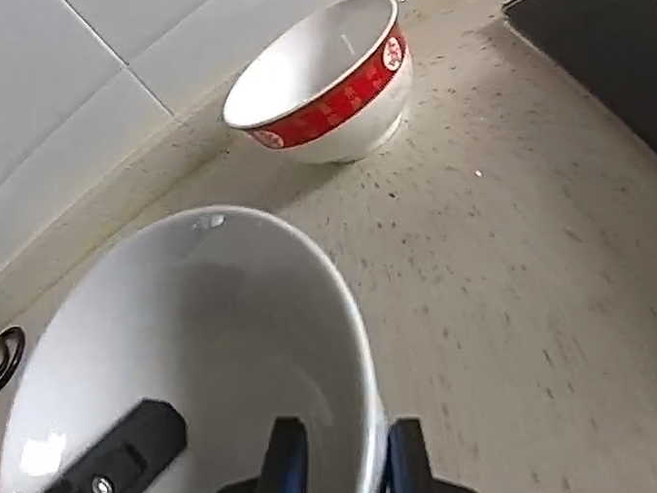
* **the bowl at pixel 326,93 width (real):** 8.9 cm
